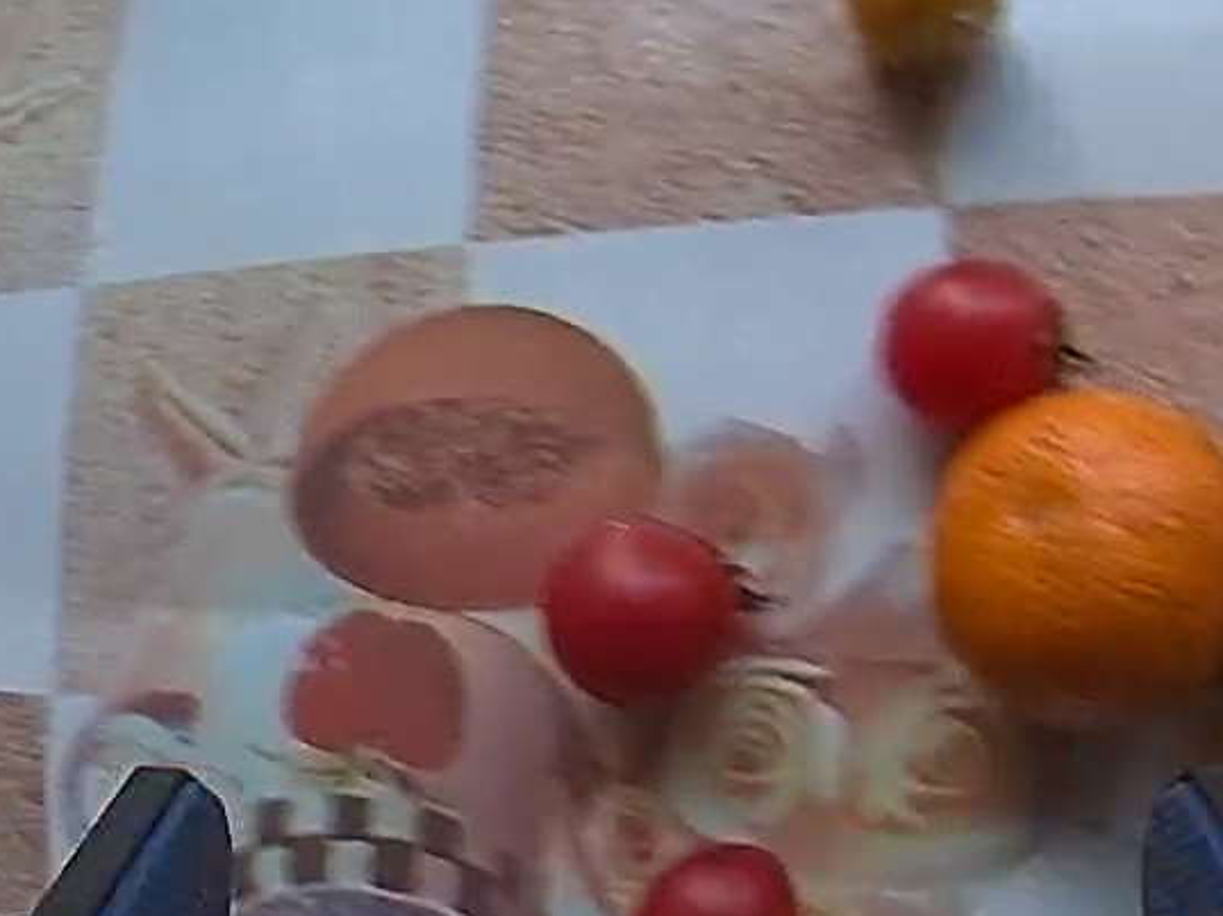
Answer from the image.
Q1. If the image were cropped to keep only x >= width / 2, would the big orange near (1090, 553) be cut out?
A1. no

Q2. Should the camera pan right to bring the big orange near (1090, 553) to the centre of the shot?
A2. yes

